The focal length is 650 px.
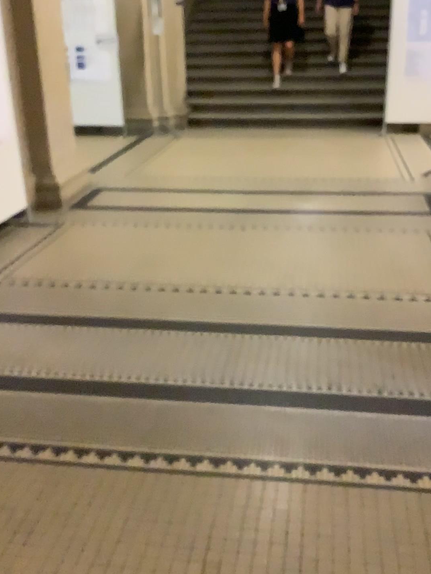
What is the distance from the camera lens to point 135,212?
4957mm

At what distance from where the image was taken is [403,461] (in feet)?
7.18

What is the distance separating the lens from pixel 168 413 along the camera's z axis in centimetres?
250

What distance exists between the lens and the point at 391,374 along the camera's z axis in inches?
107

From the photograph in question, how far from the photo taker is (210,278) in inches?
147

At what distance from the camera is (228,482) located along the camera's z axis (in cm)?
213

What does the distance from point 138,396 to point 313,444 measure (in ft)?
2.40

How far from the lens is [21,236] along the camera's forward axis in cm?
449

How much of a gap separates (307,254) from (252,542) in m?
2.40

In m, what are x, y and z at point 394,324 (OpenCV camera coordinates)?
(0.87, 0.18, 3.15)

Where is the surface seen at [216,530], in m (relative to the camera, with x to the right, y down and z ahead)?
(0.00, 0.71, 1.93)

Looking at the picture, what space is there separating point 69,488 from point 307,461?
2.56 ft

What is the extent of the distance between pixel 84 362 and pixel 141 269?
1.10 meters

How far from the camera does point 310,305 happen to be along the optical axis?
11.0ft

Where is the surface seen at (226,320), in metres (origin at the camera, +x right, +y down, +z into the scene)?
(0.05, 0.17, 3.24)

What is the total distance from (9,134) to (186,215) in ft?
4.48

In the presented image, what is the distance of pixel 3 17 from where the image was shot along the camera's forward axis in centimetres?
427
